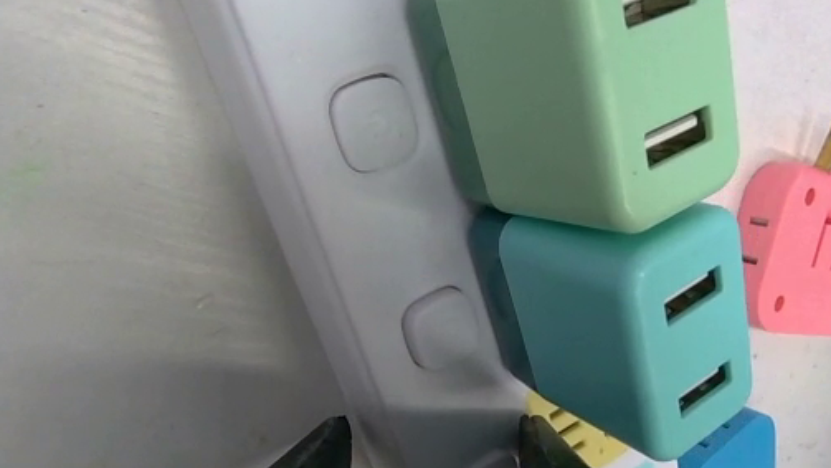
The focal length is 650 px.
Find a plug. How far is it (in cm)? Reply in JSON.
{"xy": [575, 48], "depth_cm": 8.3}
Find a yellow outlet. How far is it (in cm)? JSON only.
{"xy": [597, 448], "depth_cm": 16.5}
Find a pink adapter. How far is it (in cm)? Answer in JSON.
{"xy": [813, 222], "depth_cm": 21.1}
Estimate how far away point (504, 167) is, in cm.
10.8
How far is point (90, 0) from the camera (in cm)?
10.9
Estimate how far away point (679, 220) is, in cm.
10.0
